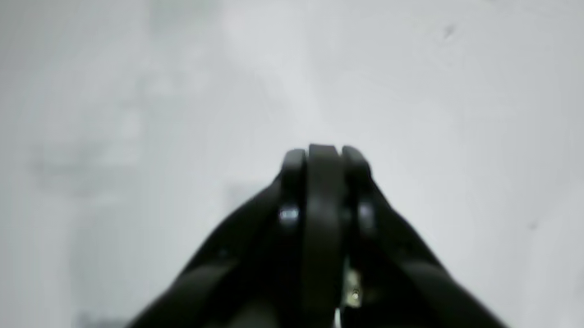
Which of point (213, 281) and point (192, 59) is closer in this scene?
point (213, 281)

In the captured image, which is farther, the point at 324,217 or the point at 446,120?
the point at 446,120

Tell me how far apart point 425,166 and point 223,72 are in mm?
124

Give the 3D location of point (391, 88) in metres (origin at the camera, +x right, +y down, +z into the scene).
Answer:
(0.056, -0.041, 0.252)

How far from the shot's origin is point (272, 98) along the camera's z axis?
254mm

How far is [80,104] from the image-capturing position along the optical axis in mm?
258

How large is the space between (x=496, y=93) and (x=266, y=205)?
195 millimetres

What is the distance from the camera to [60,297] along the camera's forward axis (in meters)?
0.220

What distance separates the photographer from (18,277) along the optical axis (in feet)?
0.737

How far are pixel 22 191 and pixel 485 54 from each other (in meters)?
0.263

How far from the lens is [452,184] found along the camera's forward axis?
0.764 ft

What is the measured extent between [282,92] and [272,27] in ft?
0.136

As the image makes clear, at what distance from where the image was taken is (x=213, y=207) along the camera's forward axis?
9.17 inches

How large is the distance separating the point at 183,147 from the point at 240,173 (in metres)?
0.035

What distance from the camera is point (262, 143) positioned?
0.802 feet

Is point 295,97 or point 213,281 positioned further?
point 295,97

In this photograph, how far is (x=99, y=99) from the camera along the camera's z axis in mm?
258

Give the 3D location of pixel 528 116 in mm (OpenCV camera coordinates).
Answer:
(130, -26, 243)

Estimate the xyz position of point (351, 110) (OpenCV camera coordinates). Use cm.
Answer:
(3.3, -2.9, 24.8)

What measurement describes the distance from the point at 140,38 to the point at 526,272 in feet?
0.810

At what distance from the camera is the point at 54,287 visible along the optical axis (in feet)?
0.729
